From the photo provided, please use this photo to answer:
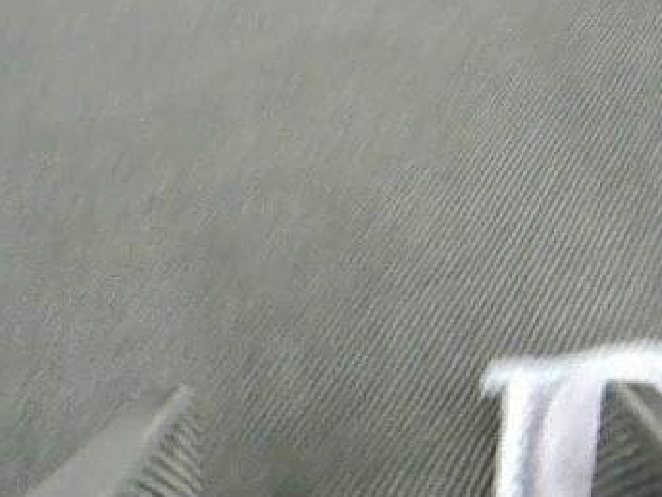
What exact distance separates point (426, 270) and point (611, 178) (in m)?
0.057

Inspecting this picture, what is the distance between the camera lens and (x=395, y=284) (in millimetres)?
228

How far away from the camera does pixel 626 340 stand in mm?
210

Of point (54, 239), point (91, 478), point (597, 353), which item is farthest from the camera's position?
point (54, 239)

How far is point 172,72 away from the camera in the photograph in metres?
0.291

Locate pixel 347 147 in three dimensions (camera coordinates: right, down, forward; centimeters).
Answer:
(0.5, -2.8, 26.1)

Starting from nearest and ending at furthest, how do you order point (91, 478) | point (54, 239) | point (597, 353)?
point (91, 478) < point (597, 353) < point (54, 239)

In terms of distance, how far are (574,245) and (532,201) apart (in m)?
0.018

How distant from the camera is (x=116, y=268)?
0.240 m

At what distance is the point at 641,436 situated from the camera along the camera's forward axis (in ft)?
0.333

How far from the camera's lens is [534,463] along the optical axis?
193 millimetres

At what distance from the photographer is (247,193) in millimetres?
253

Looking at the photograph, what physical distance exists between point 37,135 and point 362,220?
0.101 meters

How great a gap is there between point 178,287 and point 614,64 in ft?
0.464

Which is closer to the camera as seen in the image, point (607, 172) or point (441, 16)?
point (607, 172)

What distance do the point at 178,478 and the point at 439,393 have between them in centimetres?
10.4

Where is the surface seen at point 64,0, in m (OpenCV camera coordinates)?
(-0.089, -0.083, 0.321)

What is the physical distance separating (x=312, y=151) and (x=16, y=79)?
0.100 m

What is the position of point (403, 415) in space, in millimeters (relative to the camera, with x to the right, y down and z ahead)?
(15, 35, 204)

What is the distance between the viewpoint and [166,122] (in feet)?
0.904

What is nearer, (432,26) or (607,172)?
(607,172)

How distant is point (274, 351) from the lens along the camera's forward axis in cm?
21.9

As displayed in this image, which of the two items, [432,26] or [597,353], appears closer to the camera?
[597,353]
